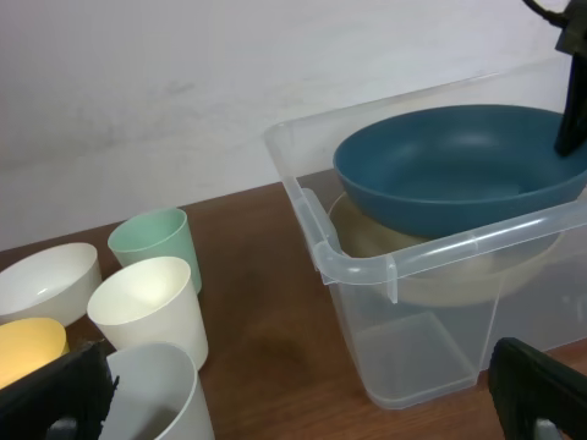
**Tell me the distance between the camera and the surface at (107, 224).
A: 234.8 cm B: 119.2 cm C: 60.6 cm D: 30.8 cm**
C: 60.6 cm

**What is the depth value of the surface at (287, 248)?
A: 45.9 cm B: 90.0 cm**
A: 45.9 cm

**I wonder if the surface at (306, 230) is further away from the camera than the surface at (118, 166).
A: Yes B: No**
B: No

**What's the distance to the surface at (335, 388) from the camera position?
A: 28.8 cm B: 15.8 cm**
A: 28.8 cm

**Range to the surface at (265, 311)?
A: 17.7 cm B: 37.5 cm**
B: 37.5 cm

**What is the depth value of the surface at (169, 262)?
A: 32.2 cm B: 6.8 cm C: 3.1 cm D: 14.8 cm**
A: 32.2 cm

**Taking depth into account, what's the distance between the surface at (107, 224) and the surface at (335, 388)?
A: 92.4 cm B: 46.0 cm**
B: 46.0 cm

